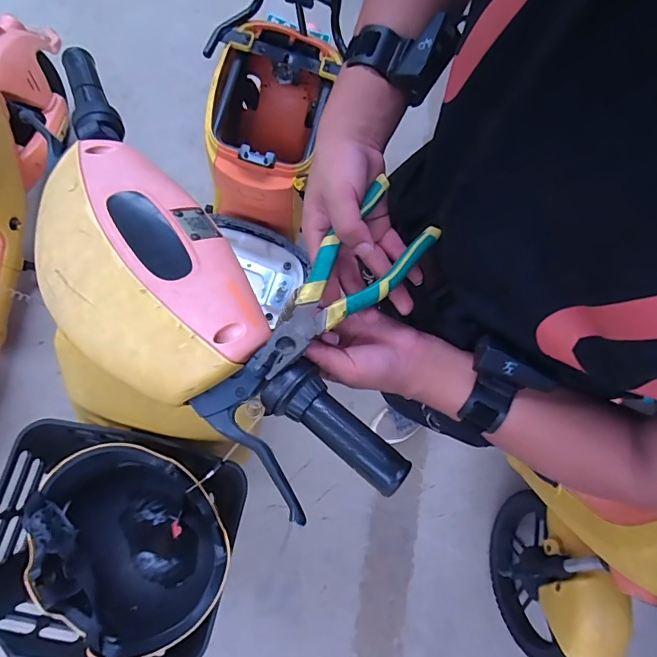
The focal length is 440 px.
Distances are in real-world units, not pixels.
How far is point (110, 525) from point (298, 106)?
1014mm

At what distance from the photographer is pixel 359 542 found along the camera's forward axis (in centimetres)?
125.5

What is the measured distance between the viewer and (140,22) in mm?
1555

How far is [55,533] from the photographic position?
0.539 meters

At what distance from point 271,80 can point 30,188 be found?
0.787 m

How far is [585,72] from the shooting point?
22.6 cm

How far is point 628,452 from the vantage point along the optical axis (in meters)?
0.347

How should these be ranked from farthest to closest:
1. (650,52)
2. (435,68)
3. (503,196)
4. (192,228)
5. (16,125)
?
(16,125) → (192,228) → (435,68) → (503,196) → (650,52)

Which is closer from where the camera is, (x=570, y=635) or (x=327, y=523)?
(x=570, y=635)

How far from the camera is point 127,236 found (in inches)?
15.96

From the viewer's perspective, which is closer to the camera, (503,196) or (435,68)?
(503,196)

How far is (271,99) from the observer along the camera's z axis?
3.648 feet

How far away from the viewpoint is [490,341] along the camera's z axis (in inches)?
14.62

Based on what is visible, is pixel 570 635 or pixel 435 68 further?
pixel 570 635

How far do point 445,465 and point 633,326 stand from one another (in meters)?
1.179

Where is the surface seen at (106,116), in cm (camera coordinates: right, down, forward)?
(-25.1, -23.9, 49.2)

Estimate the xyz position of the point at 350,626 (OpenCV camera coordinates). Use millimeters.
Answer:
(63, 830, 1214)

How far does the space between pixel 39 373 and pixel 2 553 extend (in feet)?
3.058

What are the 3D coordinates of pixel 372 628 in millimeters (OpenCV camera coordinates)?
(123, 830, 1205)

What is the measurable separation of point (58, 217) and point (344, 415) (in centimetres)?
33.2

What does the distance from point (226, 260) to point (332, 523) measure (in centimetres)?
106.1

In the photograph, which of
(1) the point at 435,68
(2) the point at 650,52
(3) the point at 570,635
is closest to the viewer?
(2) the point at 650,52

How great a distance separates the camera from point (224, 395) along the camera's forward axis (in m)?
0.384
